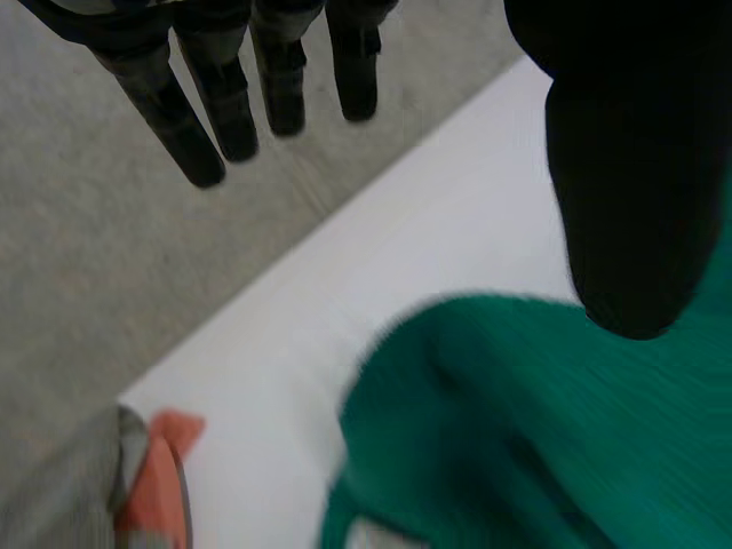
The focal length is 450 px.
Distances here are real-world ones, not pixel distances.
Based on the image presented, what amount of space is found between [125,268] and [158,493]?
314 mm

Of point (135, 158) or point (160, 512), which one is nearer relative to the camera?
point (160, 512)

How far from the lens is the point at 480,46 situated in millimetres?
717

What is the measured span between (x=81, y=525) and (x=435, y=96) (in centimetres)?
67.3

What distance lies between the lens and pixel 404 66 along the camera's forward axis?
2.178 ft

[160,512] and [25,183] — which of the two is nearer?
[160,512]

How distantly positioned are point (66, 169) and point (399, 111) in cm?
44.5

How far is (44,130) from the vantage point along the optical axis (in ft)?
1.579

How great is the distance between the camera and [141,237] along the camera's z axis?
55.4 cm

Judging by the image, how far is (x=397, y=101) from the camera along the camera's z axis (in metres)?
0.673

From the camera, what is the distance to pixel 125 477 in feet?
1.116

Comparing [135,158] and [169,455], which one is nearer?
[169,455]

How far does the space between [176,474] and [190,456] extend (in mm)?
37

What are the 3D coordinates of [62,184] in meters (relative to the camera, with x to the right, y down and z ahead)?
(-0.343, -0.106, 0.501)

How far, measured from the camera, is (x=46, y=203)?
498 mm

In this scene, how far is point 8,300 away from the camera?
50.5 centimetres

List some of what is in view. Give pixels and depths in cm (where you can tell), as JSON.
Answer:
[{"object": "grey cloth", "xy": [63, 492]}, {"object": "orange cloth", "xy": [154, 486], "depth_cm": 34.0}]

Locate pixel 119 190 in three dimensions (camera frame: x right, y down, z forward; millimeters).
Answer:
(-294, -104, 529)
